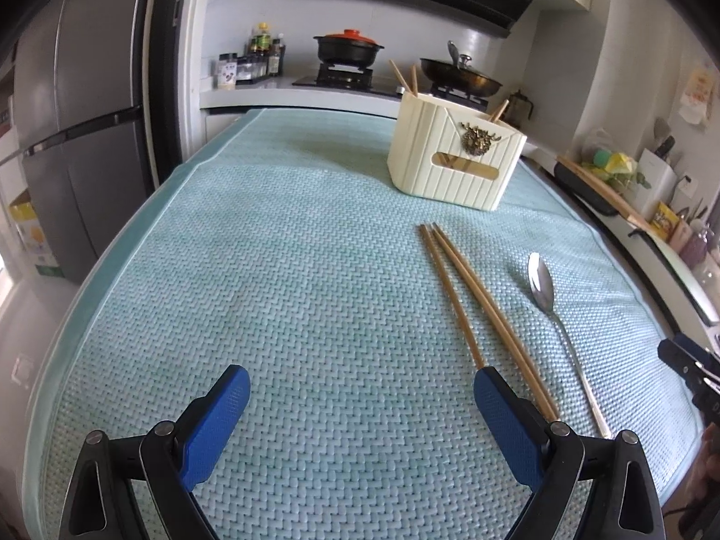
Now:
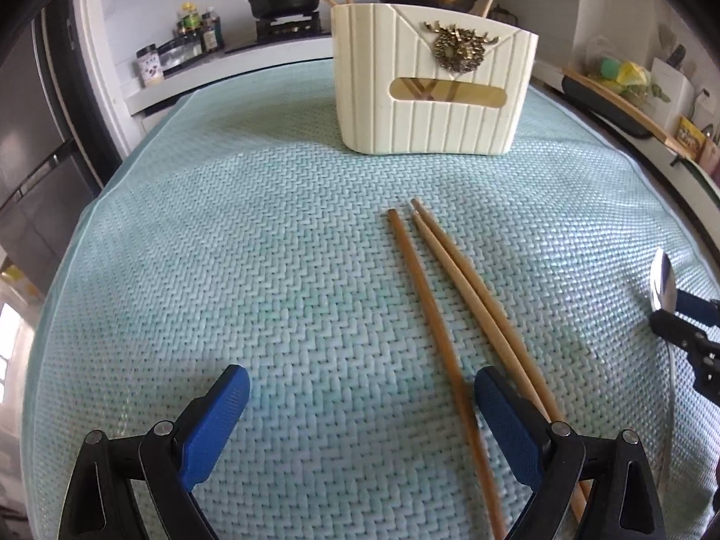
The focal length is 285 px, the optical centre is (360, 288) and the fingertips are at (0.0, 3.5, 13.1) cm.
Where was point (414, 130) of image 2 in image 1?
[439, 186]
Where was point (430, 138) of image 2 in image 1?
[447, 192]
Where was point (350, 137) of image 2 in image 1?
[399, 181]
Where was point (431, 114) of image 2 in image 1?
[451, 177]
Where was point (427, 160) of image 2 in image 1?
[442, 205]
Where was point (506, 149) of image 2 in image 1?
[493, 208]
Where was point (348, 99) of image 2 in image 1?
[405, 159]
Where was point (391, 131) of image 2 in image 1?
[425, 183]
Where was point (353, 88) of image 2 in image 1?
[410, 153]
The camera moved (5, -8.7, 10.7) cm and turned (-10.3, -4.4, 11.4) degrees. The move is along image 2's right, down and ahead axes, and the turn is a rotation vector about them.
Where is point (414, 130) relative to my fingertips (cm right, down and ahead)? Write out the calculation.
Match in image 1: (439, 186)
Lens distortion: too large to triangulate
Depth ≈ 19.4 cm
Right of the camera ≈ 4.2 cm
Down from the camera ≈ -12.3 cm
From the fingertips = (right, down, depth) - fingertips = (4.2, -12.3, 19.4) - (0.0, 3.5, 13.1) = (4.2, -15.8, 6.3) cm
Would closing now pinch that exact spot? no
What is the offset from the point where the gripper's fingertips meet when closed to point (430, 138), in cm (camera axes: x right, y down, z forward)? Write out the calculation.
Match in image 1: (447, 192)
Lens distortion: too large to triangulate
Depth ≈ 20.1 cm
Right of the camera ≈ 5.6 cm
Down from the camera ≈ -12.1 cm
From the fingertips = (right, down, depth) - fingertips = (5.6, -12.1, 20.1) - (0.0, 3.5, 13.1) = (5.6, -15.6, 7.0) cm
Would closing now pinch that exact spot? no
